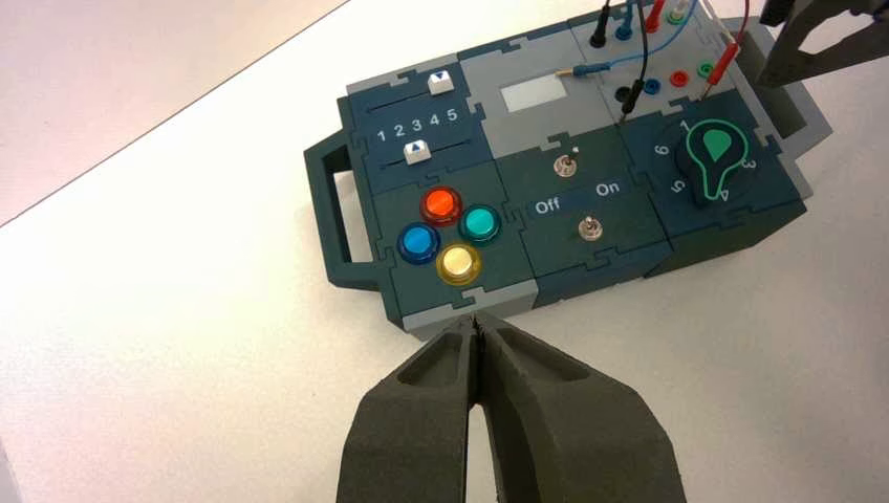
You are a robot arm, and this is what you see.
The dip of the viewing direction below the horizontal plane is 72°.
